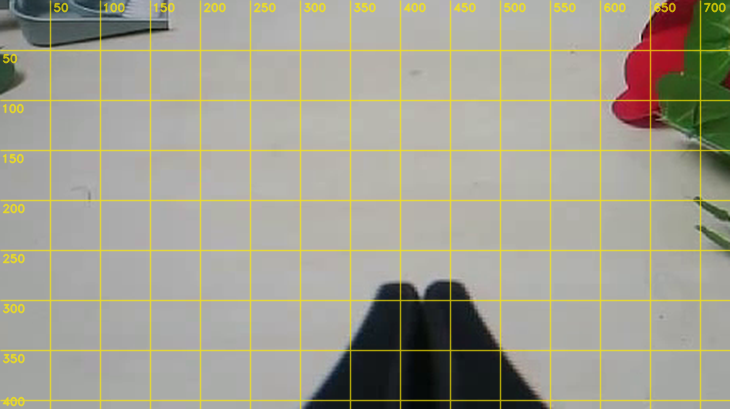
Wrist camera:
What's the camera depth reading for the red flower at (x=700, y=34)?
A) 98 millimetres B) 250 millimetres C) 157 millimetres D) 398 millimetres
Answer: D
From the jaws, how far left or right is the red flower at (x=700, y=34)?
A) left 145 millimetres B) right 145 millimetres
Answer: B
